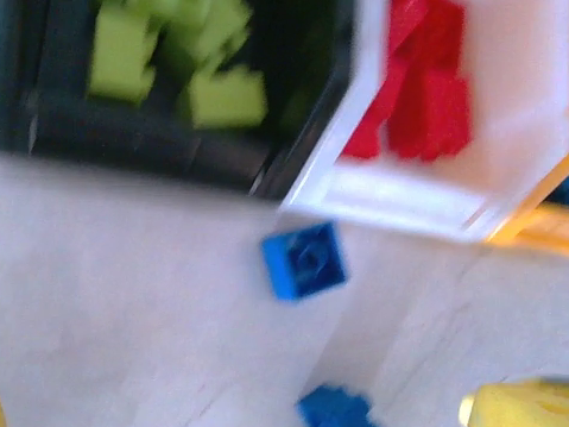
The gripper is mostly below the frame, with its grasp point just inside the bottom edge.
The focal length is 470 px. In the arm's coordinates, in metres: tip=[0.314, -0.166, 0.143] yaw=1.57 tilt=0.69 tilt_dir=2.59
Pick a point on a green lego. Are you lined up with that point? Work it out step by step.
Green lego: at (219, 99)
Where the gripper would land if lowered straight down: (120, 345)
Offset right in the picture ≈ 0.032 m
Offset up in the picture ≈ 0.104 m
Picture right, in the arm's axes = (cos(yaw), sin(yaw)) = (cos(1.57), sin(1.57)) = (0.001, 1.000)
Picture up, in the arm's axes = (-sin(yaw), cos(yaw)) = (-1.000, 0.001)
Move = offset right × picture right + offset up × picture up = 0.032 × (0.001, 1.000) + 0.104 × (-1.000, 0.001) = (-0.104, 0.032) m
Goal = tip + move = (0.314, -0.166) + (-0.104, 0.032) = (0.210, -0.134) m
Distance to move = √((-0.104)² + 0.032²) = 0.109 m
Lined up (within 0.02 m)? 0.109 ≥ 0.02, so no
